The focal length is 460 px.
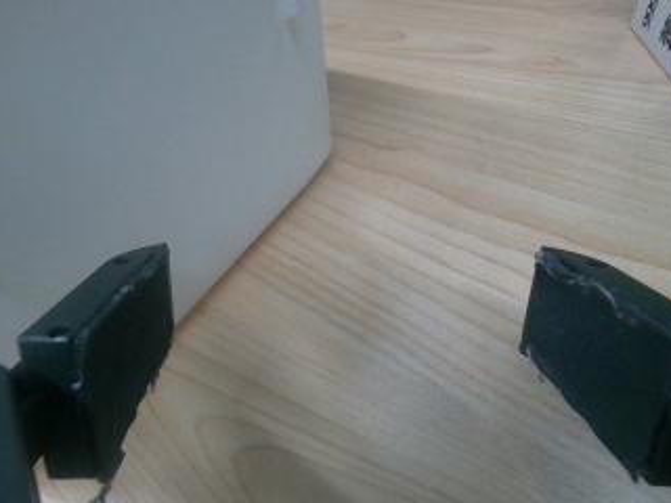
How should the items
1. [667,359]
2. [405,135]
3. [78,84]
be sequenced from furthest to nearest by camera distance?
[405,135]
[78,84]
[667,359]

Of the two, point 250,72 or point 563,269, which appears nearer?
point 563,269

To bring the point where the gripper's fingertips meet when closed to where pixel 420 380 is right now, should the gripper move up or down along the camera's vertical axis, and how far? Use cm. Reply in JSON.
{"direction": "down", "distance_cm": 2.6}

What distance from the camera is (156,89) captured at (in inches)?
4.03

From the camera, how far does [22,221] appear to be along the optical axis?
0.275 feet

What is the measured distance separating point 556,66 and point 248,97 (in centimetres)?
16.5

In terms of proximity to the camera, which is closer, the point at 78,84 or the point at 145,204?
the point at 78,84

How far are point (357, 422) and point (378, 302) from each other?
0.038 metres

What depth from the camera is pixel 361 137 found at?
0.201m

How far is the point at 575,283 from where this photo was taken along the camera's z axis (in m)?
0.083

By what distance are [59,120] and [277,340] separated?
82 mm

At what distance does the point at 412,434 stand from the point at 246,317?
6.0cm

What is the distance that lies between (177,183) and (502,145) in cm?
13.2

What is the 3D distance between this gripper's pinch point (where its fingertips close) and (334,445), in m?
0.041

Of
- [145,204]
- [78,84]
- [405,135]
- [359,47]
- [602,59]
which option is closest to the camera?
[78,84]

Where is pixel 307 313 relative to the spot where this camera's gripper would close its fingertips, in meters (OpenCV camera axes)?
(-0.010, 0.011, 0.029)

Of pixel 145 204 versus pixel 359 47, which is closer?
pixel 145 204

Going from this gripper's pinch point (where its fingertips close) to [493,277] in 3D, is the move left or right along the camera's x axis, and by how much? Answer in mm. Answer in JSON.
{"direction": "right", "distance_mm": 48}

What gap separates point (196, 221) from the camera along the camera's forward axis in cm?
12.8

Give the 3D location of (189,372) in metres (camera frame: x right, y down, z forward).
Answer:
(-0.043, 0.036, 0.131)

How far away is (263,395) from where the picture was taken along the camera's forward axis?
4.91 inches

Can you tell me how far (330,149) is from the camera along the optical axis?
0.184m

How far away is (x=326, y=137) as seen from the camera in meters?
0.177

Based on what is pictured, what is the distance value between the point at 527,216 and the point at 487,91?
0.269 feet

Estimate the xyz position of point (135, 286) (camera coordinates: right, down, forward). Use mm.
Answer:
(-34, 6, 74)

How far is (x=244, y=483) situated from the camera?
0.110 meters

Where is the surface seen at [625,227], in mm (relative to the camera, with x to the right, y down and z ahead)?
(94, -8, 154)
